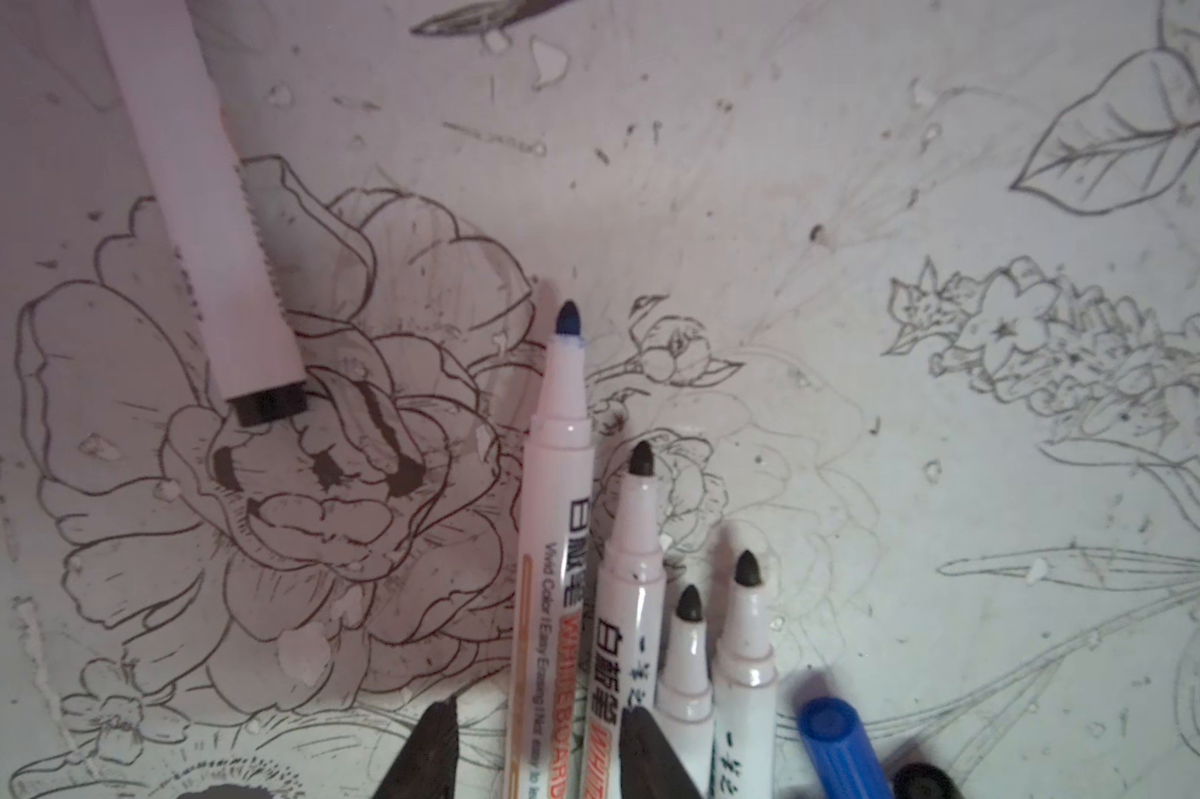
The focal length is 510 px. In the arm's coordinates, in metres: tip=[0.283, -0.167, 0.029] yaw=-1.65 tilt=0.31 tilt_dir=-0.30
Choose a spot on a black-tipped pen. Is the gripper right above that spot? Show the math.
Black-tipped pen: pixel (625, 615)
Going straight down, the gripper lands at: (529, 705)
Gap right in the picture ≈ 0.020 m
Gap up in the picture ≈ 0.018 m
Picture right, in the arm's axes = (cos(yaw), sin(yaw)) = (cos(-1.65), sin(-1.65)) = (-0.079, -0.997)
Picture up, in the arm's axes = (-sin(yaw), cos(yaw)) = (0.997, -0.079)
Move = gap right · picture right + gap up · picture up = 0.020 · (-0.079, -0.997) + 0.018 · (0.997, -0.079) = (0.016, -0.021) m
Goal = tip + move = (0.283, -0.167) + (0.016, -0.021) = (0.299, -0.188) m
Length of the move = √(0.016² + (-0.021)²) = 0.026 m
Lined up (within 0.02 m)? 0.026 ≥ 0.02, so no
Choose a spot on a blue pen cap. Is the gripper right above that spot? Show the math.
Blue pen cap: pixel (855, 780)
Going straight down, the gripper lands at: (529, 705)
Gap right in the picture ≈ 0.071 m
Gap up in the picture ≈ -0.020 m
Picture right, in the arm's axes = (cos(yaw), sin(yaw)) = (cos(-1.65), sin(-1.65)) = (-0.079, -0.997)
Picture up, in the arm's axes = (-sin(yaw), cos(yaw)) = (0.997, -0.079)
Move = gap right · picture right + gap up · picture up = 0.071 · (-0.079, -0.997) + (-0.020) · (0.997, -0.079) = (-0.026, -0.069) m
Goal = tip + move = (0.283, -0.167) + (-0.026, -0.069) = (0.257, -0.236) m
Length of the move = √((-0.026)² + (-0.069)²) = 0.074 m
Lined up (within 0.02 m)? 0.074 ≥ 0.02, so no
